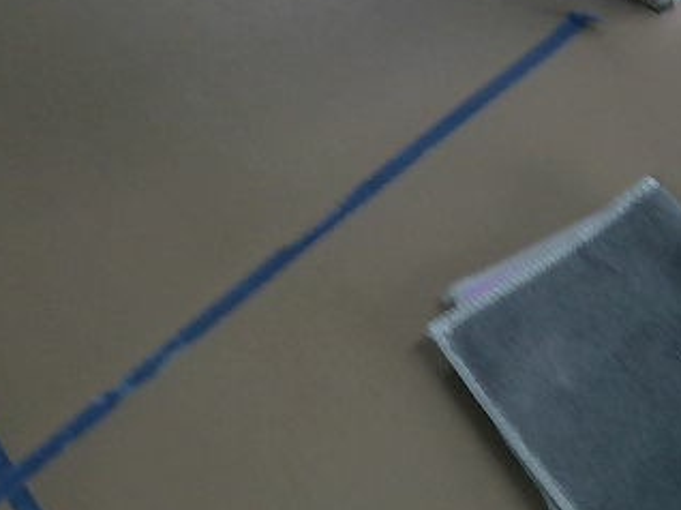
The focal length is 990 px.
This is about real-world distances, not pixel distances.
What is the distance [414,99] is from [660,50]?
12.3cm

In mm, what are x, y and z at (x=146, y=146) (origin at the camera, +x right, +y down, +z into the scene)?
(-99, -55, 519)

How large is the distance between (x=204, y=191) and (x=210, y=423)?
0.122 m

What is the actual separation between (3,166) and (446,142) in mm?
233

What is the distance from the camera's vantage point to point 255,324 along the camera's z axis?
0.455 m

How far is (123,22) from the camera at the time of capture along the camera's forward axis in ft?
1.855

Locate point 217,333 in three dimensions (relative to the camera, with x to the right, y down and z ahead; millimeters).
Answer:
(-56, 36, 457)

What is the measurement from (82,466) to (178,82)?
0.208 m

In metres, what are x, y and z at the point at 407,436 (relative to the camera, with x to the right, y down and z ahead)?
(0.028, 0.076, 0.413)

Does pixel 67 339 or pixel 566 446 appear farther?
pixel 67 339

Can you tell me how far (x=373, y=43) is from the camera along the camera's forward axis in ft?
1.704

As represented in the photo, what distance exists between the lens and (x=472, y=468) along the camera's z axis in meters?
0.400

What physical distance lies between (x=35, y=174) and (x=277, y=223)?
138 mm

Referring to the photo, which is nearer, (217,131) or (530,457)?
(530,457)

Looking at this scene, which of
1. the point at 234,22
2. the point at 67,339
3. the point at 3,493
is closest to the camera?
the point at 3,493

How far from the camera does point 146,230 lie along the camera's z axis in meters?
0.493

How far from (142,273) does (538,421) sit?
0.204 m

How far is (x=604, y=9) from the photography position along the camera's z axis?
0.495 m

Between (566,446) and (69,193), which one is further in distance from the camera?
(69,193)

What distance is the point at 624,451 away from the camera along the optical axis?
37.6 cm

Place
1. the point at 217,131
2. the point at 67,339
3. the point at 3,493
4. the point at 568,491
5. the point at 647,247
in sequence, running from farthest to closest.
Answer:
the point at 217,131, the point at 67,339, the point at 3,493, the point at 647,247, the point at 568,491

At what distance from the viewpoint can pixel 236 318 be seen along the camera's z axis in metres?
0.458

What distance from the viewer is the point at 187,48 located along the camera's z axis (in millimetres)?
546
